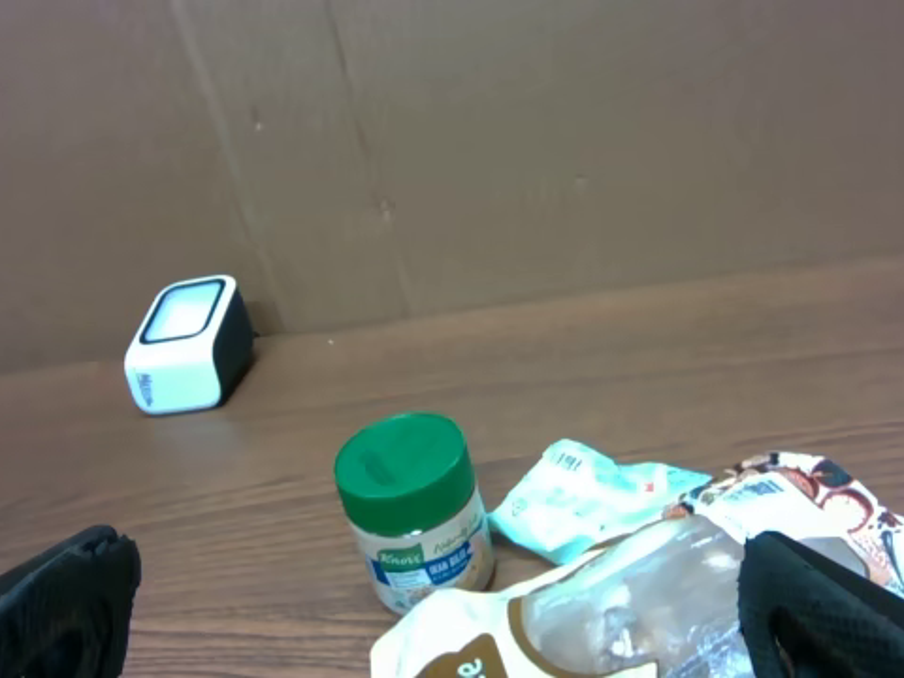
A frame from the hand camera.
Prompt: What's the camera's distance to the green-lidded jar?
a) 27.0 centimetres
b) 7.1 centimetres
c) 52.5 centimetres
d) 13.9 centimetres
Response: a) 27.0 centimetres

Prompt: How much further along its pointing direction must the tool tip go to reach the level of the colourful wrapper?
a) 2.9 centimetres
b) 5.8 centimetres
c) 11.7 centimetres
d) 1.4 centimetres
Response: c) 11.7 centimetres

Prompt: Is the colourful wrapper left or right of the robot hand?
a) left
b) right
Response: b) right

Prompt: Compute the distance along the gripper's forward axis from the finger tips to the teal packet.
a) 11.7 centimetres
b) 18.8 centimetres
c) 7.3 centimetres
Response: b) 18.8 centimetres

